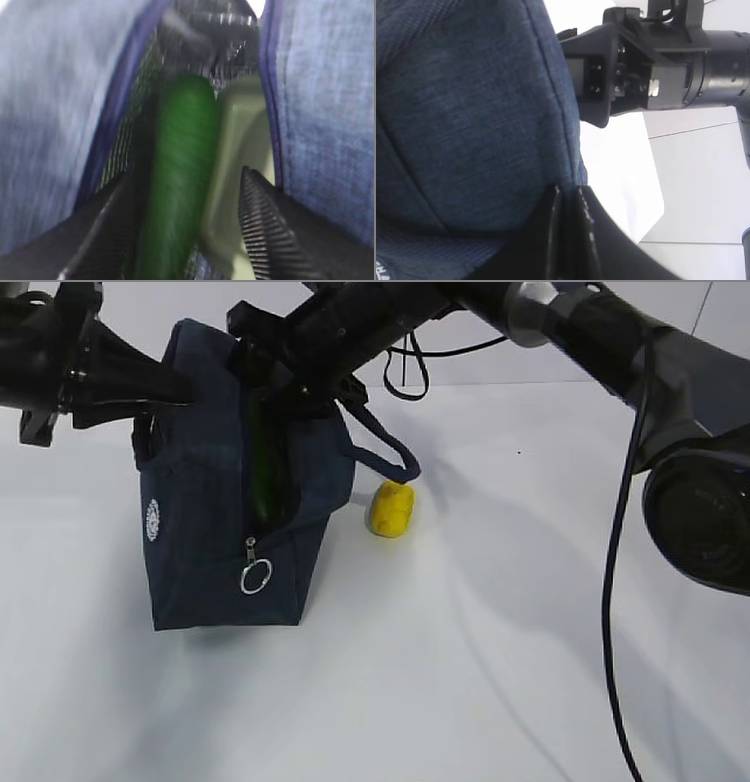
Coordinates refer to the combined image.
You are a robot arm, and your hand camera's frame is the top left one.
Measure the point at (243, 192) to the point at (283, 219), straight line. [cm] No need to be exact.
3 centimeters

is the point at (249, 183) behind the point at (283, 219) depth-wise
yes

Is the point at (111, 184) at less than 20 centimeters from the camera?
yes

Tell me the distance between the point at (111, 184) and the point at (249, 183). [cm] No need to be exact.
5 centimeters

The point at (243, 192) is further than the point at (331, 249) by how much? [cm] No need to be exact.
4 centimeters

